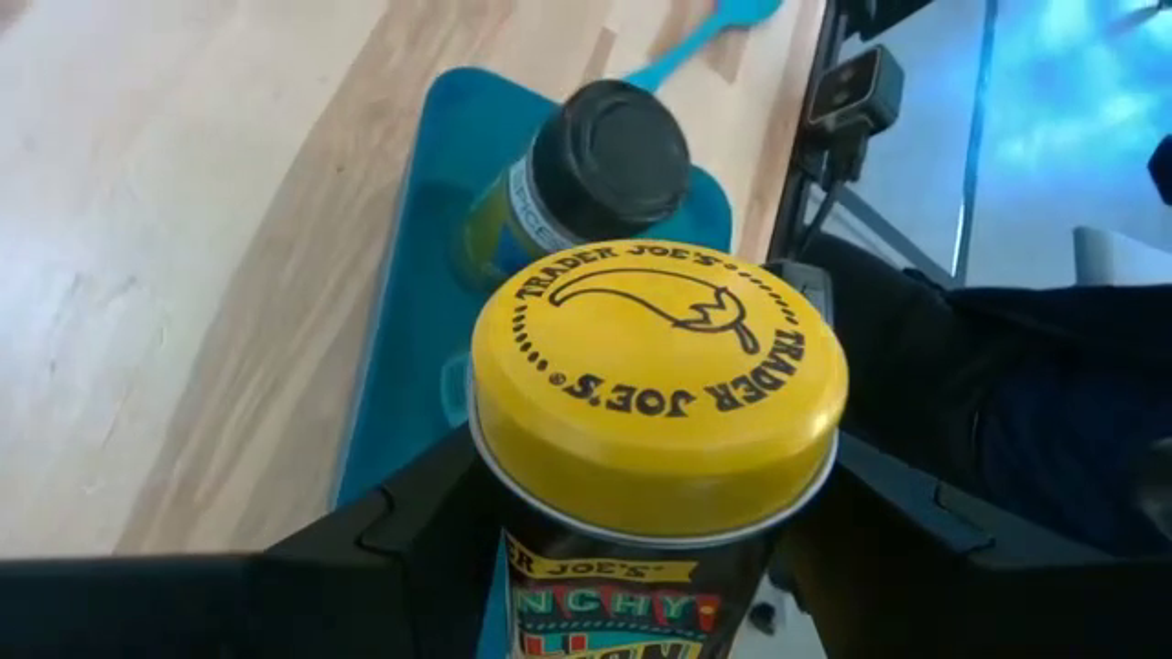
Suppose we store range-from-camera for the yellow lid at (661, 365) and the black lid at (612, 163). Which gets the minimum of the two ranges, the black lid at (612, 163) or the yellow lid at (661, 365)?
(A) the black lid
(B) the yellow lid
(B) the yellow lid
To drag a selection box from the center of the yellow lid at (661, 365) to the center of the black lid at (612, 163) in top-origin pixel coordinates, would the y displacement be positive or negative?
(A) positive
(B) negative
(B) negative
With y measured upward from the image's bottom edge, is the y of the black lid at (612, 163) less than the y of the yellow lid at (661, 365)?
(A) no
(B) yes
(A) no
